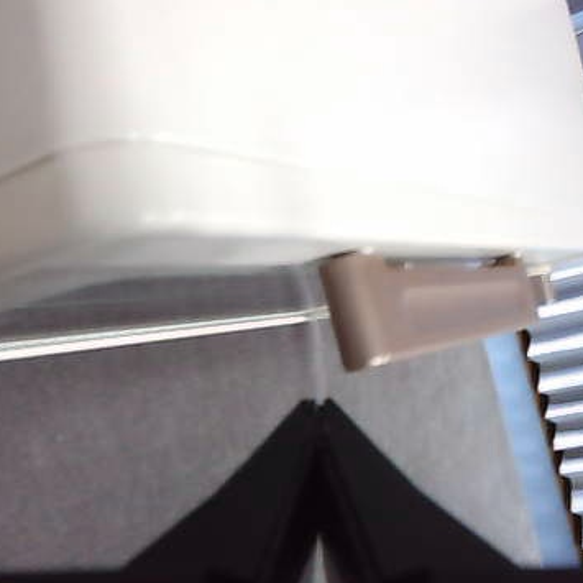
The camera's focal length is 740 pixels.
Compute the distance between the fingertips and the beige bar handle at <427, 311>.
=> Approximately 8 centimeters
